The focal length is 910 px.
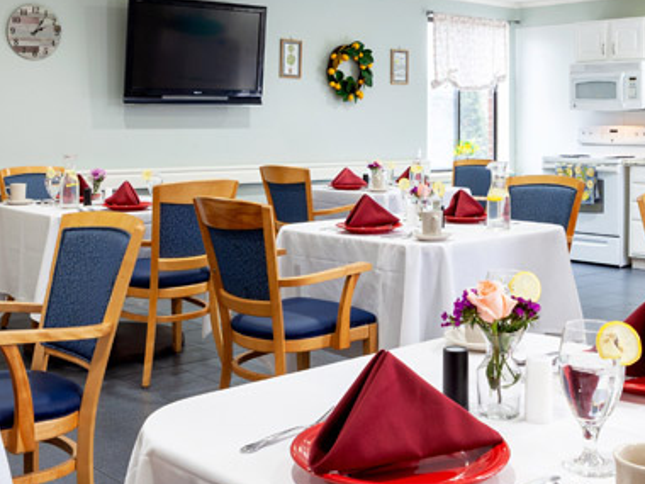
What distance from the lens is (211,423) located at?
1.30 m

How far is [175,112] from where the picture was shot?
6802 mm

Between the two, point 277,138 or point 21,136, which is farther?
point 277,138

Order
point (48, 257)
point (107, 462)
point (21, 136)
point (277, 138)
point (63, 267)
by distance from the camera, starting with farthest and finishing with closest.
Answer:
point (277, 138) > point (21, 136) > point (48, 257) > point (107, 462) > point (63, 267)

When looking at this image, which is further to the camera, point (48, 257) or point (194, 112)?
point (194, 112)

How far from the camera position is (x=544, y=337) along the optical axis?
1779 mm

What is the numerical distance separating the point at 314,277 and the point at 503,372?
1804 mm

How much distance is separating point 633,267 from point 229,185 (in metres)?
4.34

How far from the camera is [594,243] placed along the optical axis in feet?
25.3

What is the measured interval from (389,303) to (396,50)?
5142 mm

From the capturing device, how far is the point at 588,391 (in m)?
1.05

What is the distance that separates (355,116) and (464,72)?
1.36m

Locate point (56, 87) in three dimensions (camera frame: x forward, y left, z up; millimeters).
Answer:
(6239, 1773, 1042)

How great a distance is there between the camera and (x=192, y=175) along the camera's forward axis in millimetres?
6801

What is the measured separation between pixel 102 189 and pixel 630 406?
4.53 metres

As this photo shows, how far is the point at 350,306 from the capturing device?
3.34m

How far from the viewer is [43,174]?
5.74 meters

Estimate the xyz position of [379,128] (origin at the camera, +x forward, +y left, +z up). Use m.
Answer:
(8.09, -0.51, 1.02)

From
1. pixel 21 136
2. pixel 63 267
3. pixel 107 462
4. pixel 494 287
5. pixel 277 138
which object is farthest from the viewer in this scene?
pixel 277 138

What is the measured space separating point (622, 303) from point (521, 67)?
142 inches

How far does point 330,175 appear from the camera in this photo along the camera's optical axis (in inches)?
303

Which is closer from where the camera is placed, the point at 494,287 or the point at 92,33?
the point at 494,287

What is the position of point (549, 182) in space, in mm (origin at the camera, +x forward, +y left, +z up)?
(4419, -1125, 295)
